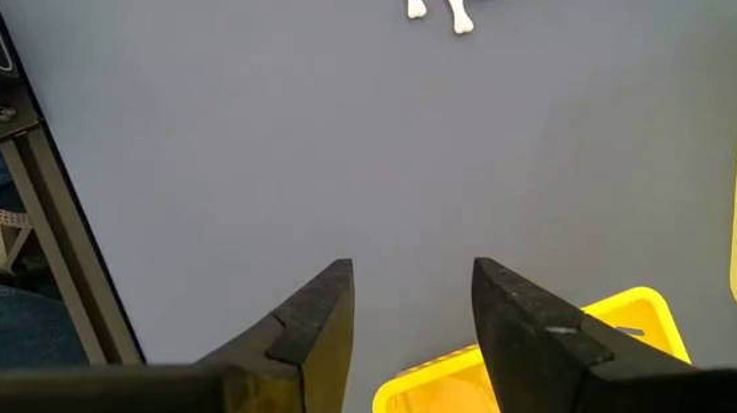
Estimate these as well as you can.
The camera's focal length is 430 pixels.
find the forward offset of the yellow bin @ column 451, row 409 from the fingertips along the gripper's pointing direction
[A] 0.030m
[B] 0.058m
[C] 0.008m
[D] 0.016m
B

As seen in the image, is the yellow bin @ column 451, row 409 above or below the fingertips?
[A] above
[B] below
B

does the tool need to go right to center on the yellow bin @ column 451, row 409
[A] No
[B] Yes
B

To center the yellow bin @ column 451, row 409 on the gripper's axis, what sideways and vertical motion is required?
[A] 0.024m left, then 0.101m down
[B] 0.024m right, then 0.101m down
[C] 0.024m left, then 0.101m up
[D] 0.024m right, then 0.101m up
B

